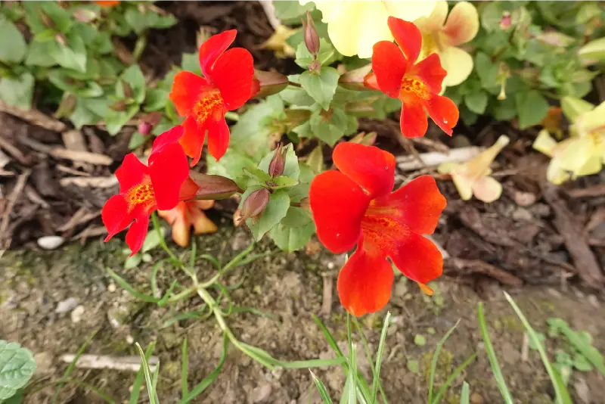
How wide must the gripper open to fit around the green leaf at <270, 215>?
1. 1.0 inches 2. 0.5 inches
2. 0.5 inches

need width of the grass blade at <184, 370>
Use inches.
0.1 inches.

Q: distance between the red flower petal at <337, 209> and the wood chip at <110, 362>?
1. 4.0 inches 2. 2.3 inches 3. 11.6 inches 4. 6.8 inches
1. 4.0 inches

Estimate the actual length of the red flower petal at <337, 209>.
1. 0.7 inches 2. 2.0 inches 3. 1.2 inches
1. 0.7 inches

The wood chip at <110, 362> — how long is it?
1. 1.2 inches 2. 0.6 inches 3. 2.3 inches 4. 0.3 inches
1. 1.2 inches

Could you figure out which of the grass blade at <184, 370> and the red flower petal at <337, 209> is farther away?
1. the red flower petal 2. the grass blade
2. the grass blade

